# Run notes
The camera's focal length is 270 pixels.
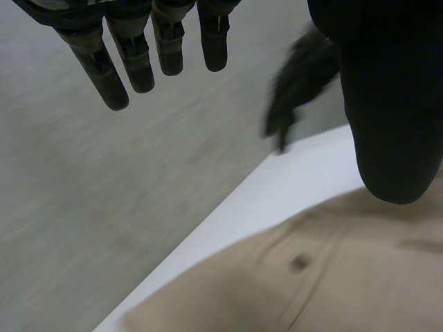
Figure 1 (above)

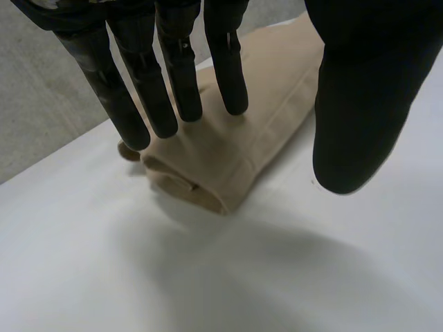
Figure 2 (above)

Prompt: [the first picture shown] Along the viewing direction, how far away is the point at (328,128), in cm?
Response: 126.8 cm

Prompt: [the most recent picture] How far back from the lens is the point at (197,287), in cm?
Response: 23.6 cm

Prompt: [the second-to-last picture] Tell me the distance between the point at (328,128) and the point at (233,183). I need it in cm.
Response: 64.1 cm

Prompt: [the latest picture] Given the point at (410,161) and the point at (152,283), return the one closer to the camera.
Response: the point at (152,283)

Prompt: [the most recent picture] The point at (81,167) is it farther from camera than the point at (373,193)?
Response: yes

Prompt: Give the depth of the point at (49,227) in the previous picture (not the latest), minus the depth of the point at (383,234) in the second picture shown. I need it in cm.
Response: 34.4 cm

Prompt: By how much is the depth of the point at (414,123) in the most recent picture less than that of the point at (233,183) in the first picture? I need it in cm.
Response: 54.1 cm

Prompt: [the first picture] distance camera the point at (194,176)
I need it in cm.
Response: 80.7 cm

